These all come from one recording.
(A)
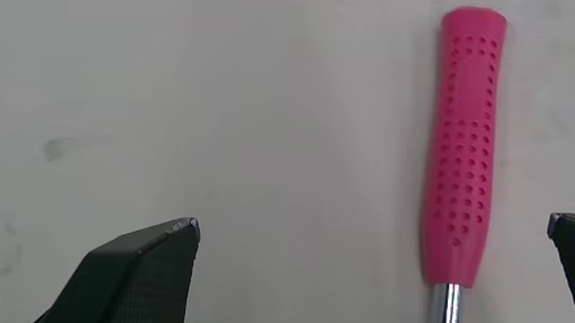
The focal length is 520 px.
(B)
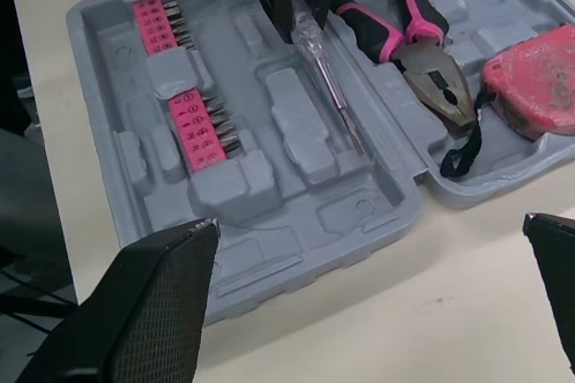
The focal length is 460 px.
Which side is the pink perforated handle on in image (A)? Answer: Right.
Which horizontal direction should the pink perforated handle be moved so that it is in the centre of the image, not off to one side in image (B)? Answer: Right.
